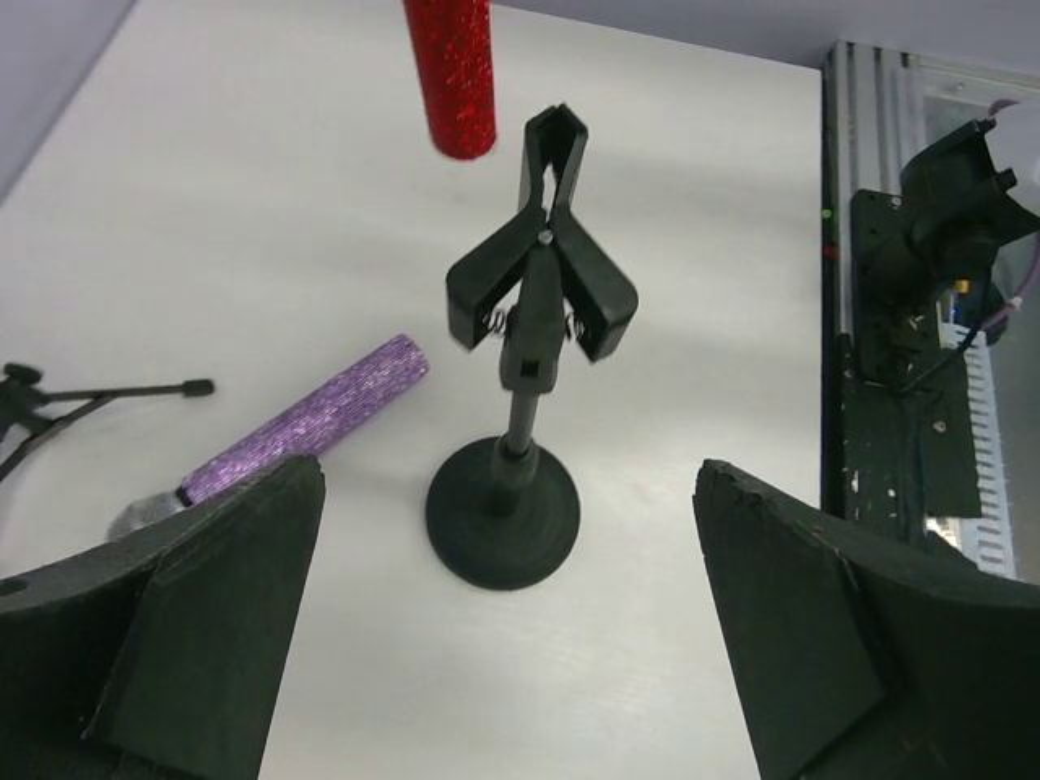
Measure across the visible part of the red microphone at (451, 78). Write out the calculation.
Real size ≈ 3.5 cm
Endpoints: (420, 80), (491, 76)
Size in pixels = √((491 − 420)² + (80 − 76)²) = 71 px
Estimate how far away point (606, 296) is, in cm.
17.8
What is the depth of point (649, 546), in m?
0.46
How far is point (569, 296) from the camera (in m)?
0.19
